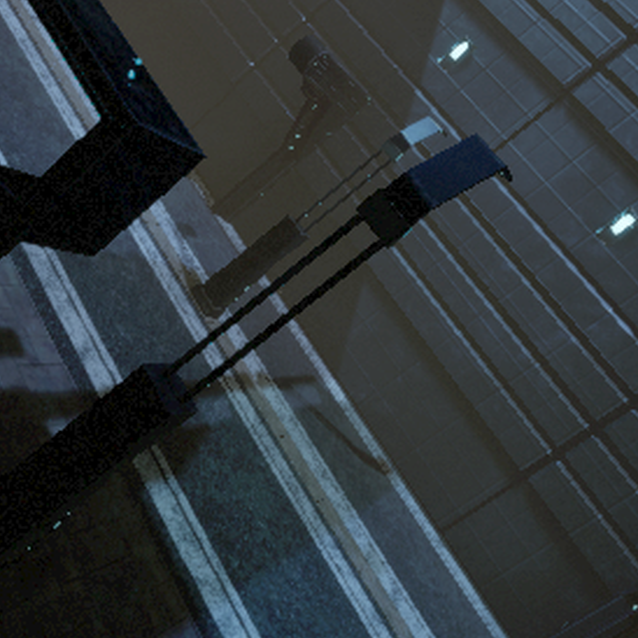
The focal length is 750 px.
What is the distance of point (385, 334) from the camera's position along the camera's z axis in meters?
18.3

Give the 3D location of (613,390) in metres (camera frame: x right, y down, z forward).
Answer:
(5.97, 1.28, 16.48)

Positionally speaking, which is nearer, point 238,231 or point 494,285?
point 494,285

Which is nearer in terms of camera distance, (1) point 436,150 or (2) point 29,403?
(2) point 29,403

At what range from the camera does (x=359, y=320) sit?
18.5m

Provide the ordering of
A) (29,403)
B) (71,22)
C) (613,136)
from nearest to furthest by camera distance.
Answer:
(71,22) → (29,403) → (613,136)

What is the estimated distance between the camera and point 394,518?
16.1 meters

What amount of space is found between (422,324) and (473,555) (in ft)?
16.4

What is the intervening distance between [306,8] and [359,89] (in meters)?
3.45

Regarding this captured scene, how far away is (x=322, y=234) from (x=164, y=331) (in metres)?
7.28

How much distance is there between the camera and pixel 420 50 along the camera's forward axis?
18.1 meters

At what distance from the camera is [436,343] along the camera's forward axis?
697 inches

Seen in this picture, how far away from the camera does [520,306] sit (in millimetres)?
17083

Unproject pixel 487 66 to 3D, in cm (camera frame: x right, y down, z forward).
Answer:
(401, -614, 1758)

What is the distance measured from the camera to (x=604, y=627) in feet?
52.3

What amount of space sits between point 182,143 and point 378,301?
12.6m

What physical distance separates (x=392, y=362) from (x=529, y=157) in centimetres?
571

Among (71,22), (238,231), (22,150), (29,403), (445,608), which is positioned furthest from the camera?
(238,231)

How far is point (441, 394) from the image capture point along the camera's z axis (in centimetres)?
1785

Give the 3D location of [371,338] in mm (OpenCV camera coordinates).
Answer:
(1181, 323, 18426)

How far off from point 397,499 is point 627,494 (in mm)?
4548

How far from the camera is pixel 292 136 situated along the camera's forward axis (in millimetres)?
17845
